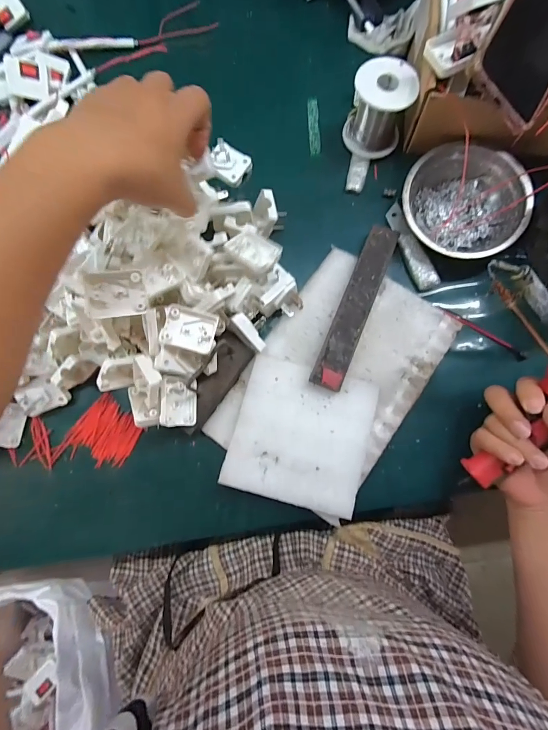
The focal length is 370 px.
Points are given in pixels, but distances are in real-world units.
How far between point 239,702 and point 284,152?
502mm

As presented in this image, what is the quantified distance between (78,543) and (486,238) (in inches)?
21.92

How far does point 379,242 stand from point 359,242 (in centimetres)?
3.3

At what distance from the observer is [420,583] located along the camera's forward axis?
43.0cm

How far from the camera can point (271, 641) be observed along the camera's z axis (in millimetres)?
208

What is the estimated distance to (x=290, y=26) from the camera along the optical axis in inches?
18.34

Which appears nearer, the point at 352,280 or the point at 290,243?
the point at 352,280

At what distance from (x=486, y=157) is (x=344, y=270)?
19.0 centimetres

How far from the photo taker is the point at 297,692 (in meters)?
0.182

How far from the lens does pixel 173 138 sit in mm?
249

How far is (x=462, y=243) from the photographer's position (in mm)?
407

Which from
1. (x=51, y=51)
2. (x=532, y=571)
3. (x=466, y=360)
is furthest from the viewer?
(x=51, y=51)

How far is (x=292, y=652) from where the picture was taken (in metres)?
0.201

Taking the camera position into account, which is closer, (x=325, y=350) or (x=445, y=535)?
(x=325, y=350)

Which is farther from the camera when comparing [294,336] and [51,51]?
[51,51]

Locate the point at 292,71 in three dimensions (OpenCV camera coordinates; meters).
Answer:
(0.023, -0.367, 0.459)

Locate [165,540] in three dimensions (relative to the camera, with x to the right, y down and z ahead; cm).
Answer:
(-11.8, 19.1, 39.8)

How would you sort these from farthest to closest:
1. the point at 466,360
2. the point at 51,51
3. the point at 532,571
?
the point at 51,51 → the point at 466,360 → the point at 532,571

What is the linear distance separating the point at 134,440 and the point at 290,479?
6.97 inches

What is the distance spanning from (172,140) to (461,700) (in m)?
0.367

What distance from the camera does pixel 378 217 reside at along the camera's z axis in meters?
0.424

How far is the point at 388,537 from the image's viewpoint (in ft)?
1.467

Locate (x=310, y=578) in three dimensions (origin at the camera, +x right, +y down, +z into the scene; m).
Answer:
(0.033, 0.194, 0.333)
